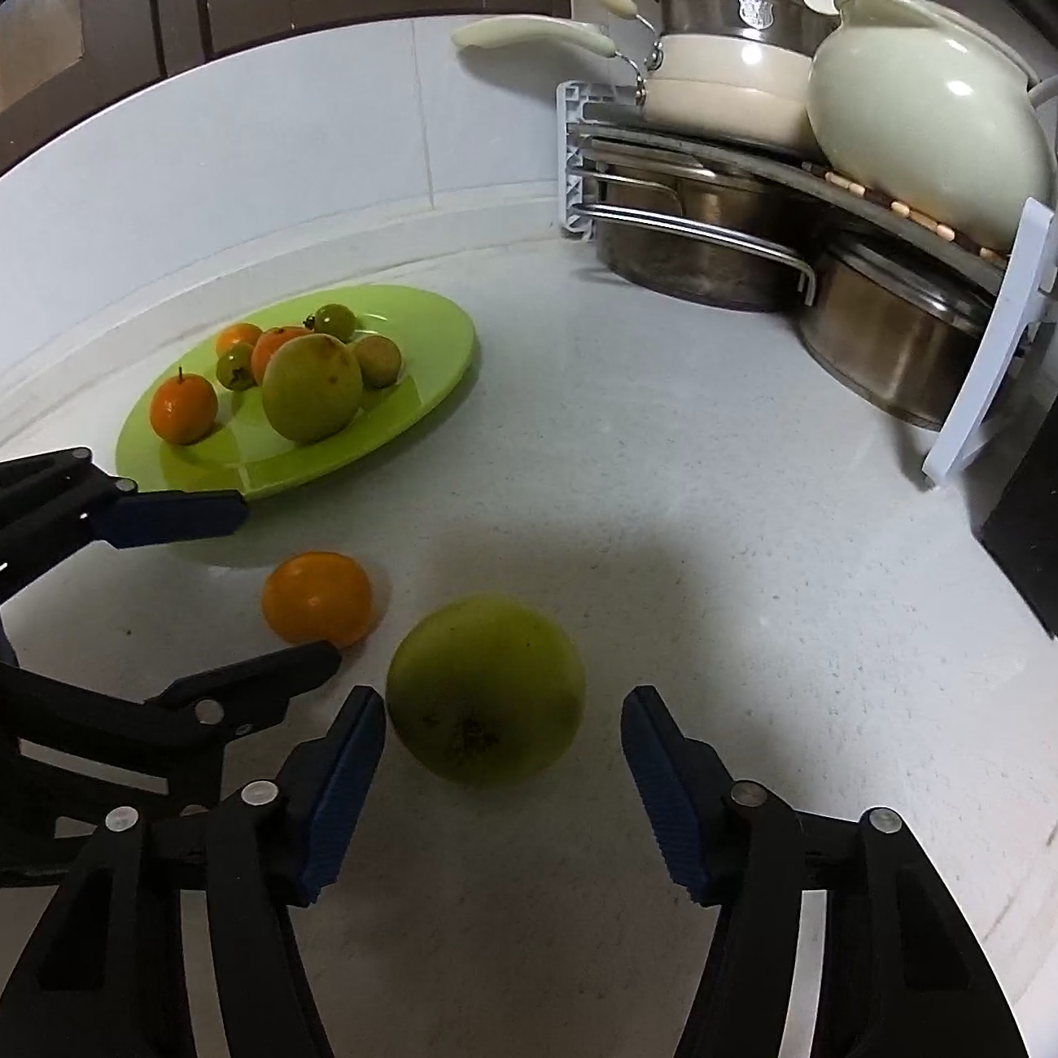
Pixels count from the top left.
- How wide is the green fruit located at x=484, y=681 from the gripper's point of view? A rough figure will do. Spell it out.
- five centimetres
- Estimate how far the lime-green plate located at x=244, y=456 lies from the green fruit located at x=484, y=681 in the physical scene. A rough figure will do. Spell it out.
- nineteen centimetres
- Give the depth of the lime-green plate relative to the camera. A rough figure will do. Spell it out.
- twenty-two centimetres
